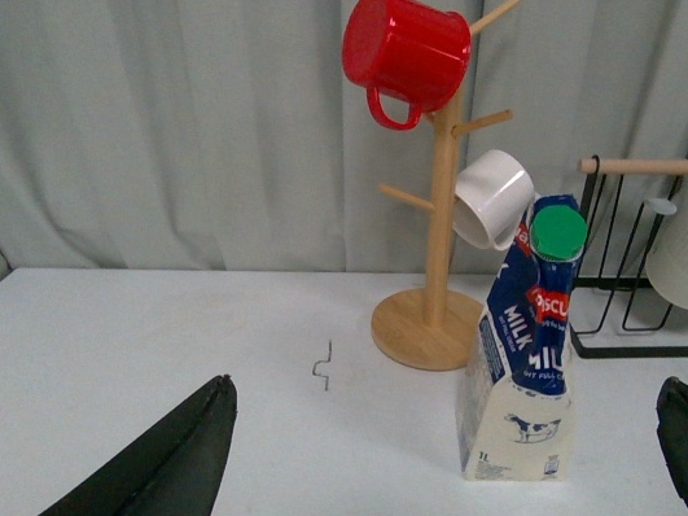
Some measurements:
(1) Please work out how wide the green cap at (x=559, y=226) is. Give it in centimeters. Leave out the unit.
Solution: 3.0
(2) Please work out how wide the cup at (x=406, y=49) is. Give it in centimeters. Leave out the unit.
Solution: 9.0
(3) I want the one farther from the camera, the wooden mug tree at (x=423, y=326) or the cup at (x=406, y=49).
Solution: wooden mug tree
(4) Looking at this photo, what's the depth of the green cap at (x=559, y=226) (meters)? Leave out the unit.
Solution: 0.291
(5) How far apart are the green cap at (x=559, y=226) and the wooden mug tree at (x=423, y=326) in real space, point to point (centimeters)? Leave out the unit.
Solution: 24.9
